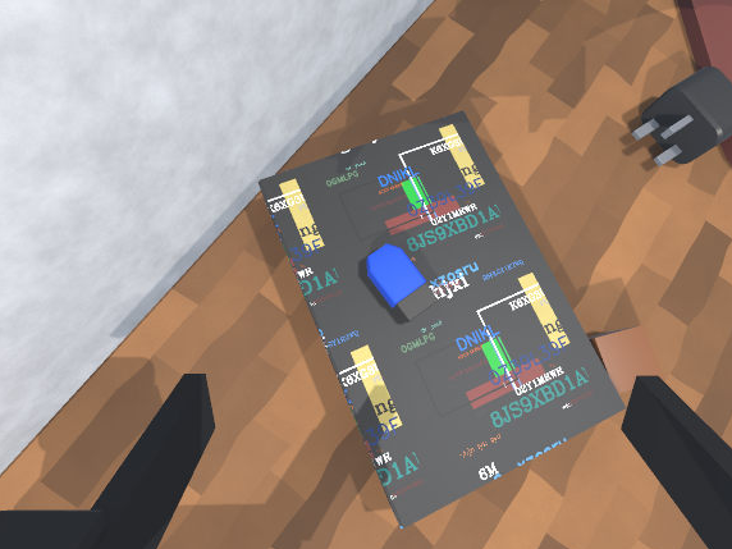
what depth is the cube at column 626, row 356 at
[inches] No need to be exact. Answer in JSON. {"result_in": 8}
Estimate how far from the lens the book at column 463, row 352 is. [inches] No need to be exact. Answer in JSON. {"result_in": 8}
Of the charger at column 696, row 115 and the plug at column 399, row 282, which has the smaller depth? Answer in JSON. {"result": "plug"}
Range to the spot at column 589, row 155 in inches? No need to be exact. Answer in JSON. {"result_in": 11}
